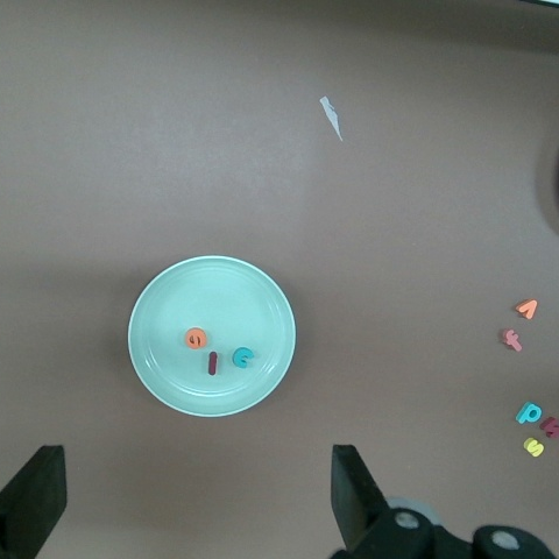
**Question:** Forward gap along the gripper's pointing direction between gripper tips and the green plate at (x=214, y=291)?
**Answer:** 38.5 centimeters

